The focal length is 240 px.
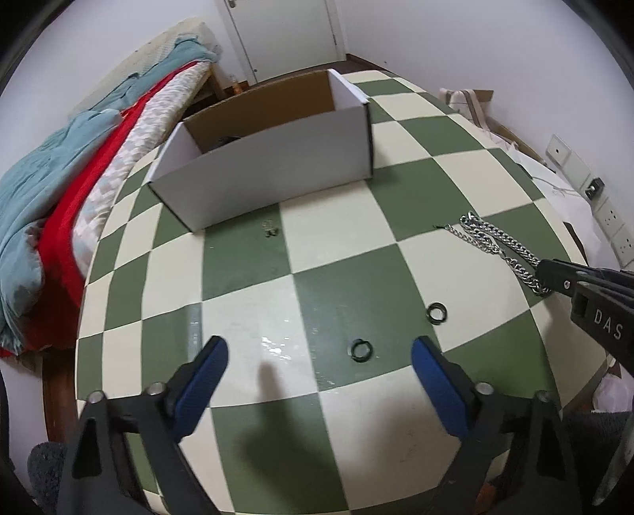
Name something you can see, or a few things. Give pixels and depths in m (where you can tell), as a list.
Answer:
- teal blanket [48, 178]
- dark ring [359, 350]
- open white cardboard box [270, 174]: 0.177 m
- tiny earring [270, 229]: 0.192 m

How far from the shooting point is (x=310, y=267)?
0.554 feet

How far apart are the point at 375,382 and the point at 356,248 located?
0.090 metres

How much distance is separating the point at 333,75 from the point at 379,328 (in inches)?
9.16

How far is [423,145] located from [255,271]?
0.666ft

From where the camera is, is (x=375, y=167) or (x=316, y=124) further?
(x=375, y=167)

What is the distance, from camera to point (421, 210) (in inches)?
6.81

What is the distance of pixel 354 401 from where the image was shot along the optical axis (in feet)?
0.401

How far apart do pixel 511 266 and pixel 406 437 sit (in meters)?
0.136

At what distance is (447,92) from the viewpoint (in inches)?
20.08

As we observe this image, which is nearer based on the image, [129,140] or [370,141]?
[370,141]

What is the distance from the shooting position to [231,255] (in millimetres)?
188

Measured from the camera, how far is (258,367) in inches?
5.58

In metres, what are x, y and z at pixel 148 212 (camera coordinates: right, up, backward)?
(-0.224, 0.073, -0.256)

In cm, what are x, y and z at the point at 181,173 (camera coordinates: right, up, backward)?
(-10.4, 7.2, -15.3)

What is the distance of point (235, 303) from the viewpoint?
16.7 centimetres

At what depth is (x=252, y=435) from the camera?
12.1cm
